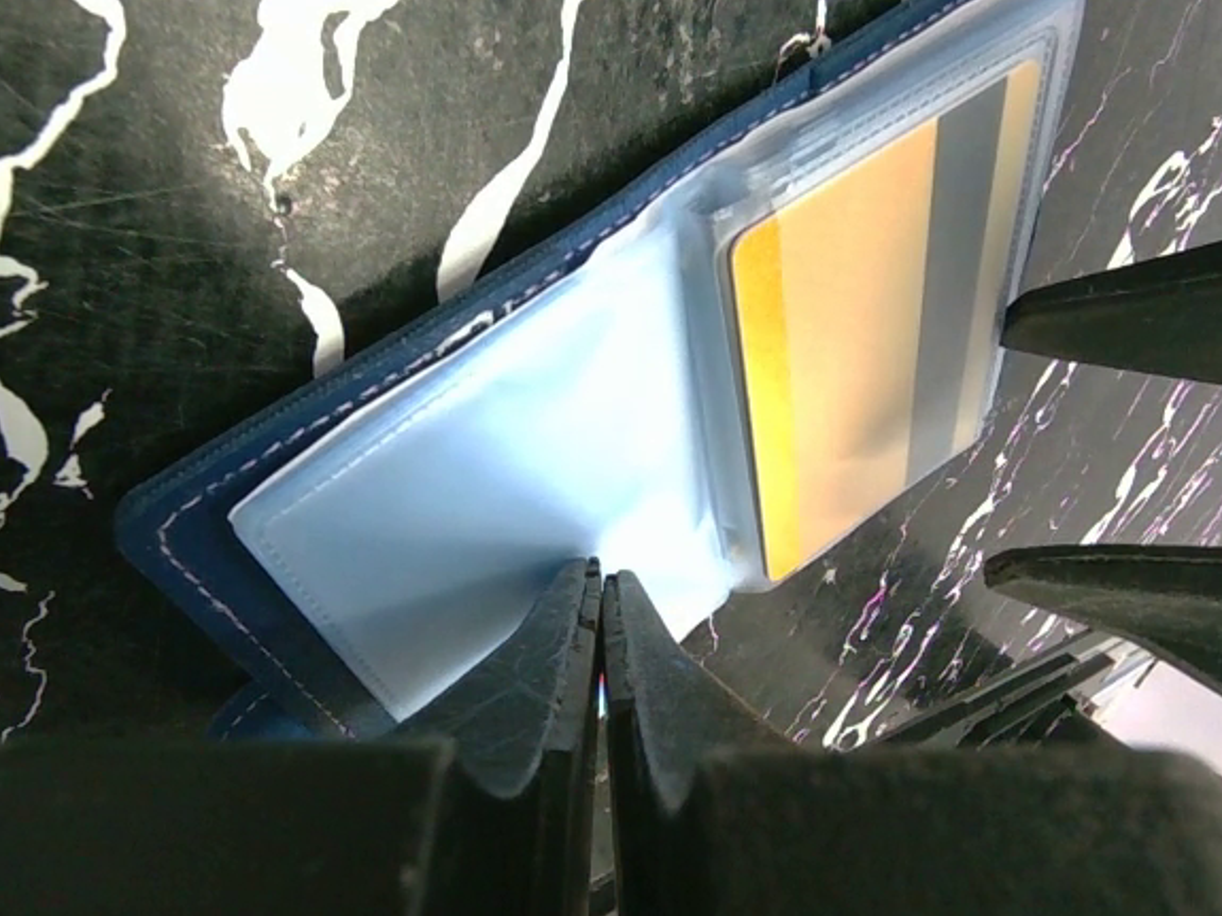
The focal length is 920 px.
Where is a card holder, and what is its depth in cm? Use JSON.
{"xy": [683, 392], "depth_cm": 13.7}
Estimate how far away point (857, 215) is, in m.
0.125
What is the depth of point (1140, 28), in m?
0.175
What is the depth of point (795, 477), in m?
0.158
